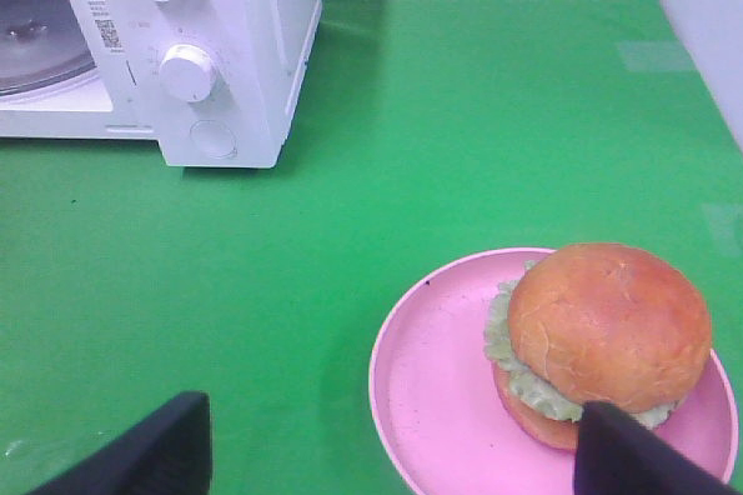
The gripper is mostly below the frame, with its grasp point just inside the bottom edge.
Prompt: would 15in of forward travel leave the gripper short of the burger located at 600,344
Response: No.

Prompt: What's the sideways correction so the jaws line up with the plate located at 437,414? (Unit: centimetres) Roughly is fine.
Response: 2cm to the right.

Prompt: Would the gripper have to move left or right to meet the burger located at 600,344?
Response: Right.

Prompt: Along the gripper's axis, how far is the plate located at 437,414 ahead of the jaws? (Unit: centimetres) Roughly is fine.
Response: Around 22cm.

